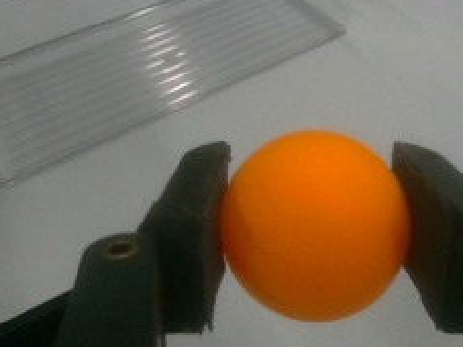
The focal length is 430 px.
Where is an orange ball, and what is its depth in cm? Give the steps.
Location: (314, 208)
Edge pixels: (248, 159), (381, 292)
Size in the image = √((381 − 248)² + (292 − 159)²) = 188 px
True size ≈ 3.6 cm
Depth = focal length × true size ÷ size in the image = 430 × 3.6 ÷ 188 = 8.2 cm
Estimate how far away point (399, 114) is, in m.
0.268
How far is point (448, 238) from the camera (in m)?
0.071
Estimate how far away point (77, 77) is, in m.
0.286
